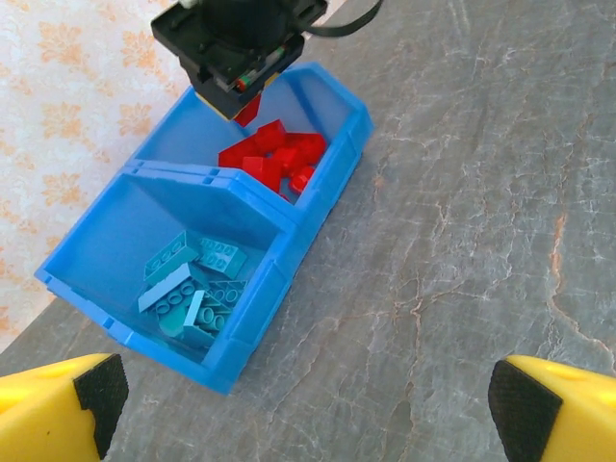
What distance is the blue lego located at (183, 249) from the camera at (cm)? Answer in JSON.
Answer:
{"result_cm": 39.9}
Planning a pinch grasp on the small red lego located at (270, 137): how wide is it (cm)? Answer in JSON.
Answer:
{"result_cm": 4.0}
